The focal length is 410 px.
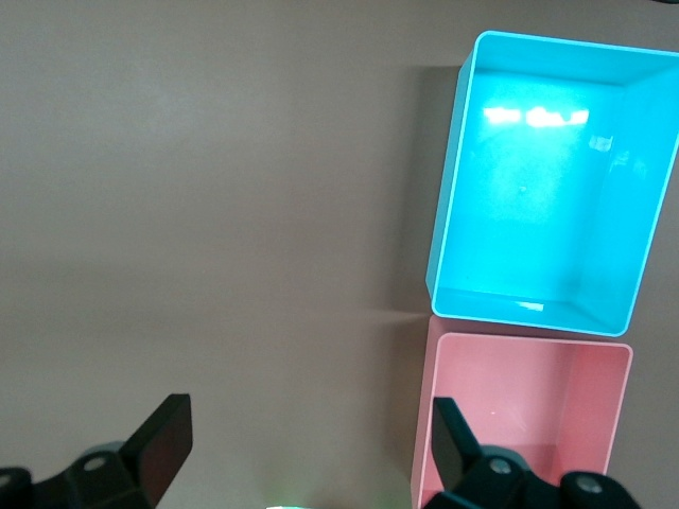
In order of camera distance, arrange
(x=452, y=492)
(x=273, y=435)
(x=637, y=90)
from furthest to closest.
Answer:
(x=273, y=435), (x=637, y=90), (x=452, y=492)

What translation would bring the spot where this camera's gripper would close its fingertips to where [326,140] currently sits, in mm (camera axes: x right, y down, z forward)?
(-9, -206, 355)

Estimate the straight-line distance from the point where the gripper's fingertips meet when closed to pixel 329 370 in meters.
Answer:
0.439

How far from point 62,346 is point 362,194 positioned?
486mm

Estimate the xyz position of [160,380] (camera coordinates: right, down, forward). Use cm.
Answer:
(-26.6, 18.2, 59.8)

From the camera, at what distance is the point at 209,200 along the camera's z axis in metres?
0.540

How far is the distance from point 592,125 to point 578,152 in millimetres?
36

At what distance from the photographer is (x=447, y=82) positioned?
0.506m

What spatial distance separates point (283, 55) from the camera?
1.639ft

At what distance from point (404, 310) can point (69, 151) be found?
1.618 ft

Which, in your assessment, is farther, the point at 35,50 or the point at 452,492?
the point at 35,50

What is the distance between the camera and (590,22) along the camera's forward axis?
49.5cm

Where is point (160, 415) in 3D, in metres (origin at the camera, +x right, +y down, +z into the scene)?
(-0.058, 0.051, 0.131)

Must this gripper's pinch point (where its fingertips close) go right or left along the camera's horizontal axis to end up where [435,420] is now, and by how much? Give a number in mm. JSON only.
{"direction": "right", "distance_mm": 43}

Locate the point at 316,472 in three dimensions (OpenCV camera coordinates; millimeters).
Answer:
(-39, 333, 628)

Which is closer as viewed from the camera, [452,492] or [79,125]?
[452,492]

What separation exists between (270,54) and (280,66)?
19 mm

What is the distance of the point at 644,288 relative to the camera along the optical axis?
557 millimetres

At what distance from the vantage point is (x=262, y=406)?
1.986 ft

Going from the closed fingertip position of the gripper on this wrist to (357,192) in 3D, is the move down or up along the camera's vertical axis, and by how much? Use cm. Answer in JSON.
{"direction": "up", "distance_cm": 14.2}

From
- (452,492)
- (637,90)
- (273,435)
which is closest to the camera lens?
(452,492)

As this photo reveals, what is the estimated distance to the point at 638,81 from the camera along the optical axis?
0.485m

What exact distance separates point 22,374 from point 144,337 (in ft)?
0.664

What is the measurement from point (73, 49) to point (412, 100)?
0.427 meters

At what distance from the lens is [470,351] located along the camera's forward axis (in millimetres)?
580

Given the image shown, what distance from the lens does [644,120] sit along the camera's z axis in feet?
1.565

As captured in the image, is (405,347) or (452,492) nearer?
(452,492)
